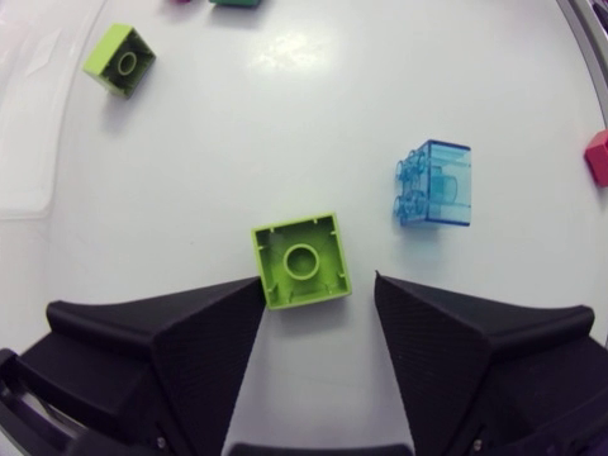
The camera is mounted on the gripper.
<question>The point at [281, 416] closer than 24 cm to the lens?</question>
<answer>Yes.</answer>
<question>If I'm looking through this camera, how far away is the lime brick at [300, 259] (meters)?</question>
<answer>I'd estimate 0.11 m.</answer>
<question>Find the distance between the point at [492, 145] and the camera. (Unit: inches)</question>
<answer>5 in, roughly.</answer>
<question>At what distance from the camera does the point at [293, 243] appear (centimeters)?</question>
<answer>The depth is 11 cm.</answer>
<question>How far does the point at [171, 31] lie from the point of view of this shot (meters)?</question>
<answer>The depth is 0.13 m.</answer>
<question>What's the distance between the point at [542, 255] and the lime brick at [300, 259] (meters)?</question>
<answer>Looks like 0.14 m.</answer>
